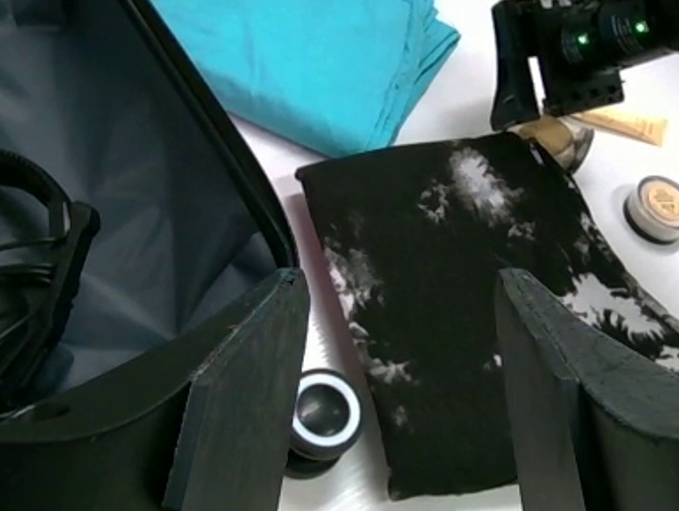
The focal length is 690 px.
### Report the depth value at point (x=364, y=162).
The depth of point (x=364, y=162) is 54.2 cm.

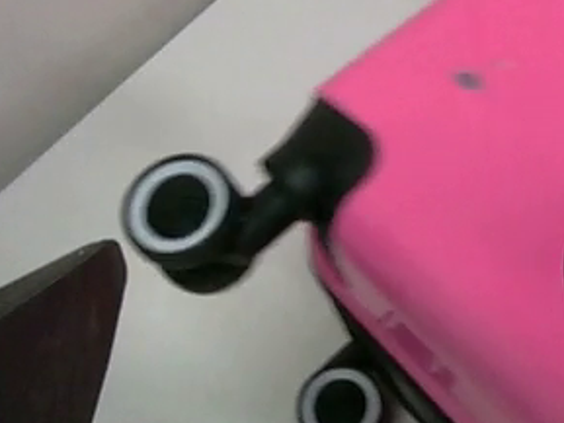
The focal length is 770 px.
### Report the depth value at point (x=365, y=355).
The depth of point (x=365, y=355) is 50.8 cm.

